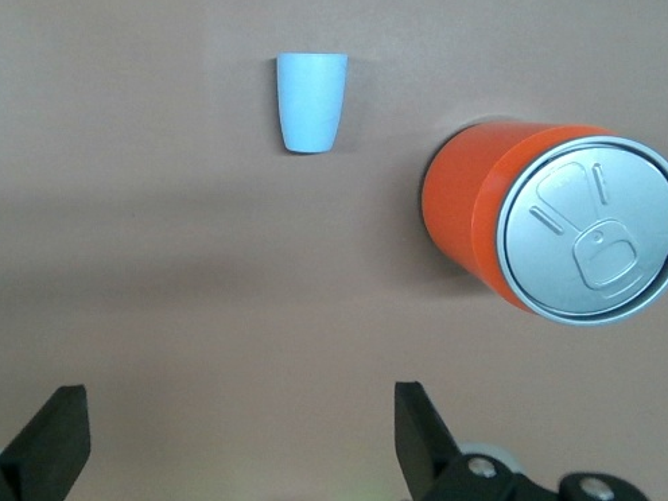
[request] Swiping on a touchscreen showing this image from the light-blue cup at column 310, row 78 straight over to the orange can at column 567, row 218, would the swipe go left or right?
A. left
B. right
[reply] B
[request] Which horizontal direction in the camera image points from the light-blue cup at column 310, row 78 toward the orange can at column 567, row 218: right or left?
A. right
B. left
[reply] A
